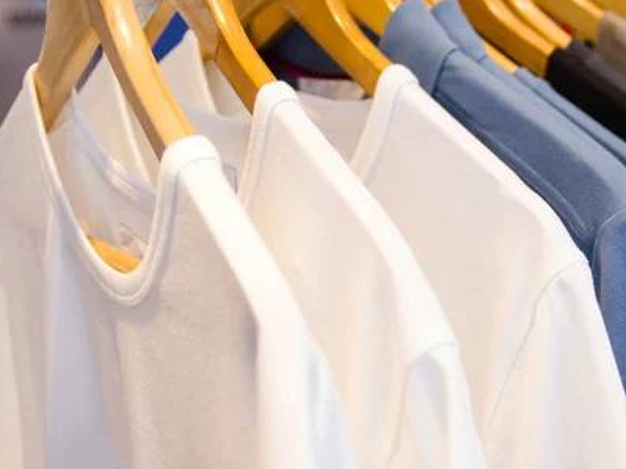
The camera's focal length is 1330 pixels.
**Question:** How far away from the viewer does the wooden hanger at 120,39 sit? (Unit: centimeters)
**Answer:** It's about 77.0 cm away.

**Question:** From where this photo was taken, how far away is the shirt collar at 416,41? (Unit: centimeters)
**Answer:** Approximately 89.9 cm.

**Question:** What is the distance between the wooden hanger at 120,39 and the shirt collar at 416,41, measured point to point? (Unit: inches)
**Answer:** Approximately 8.3 in.

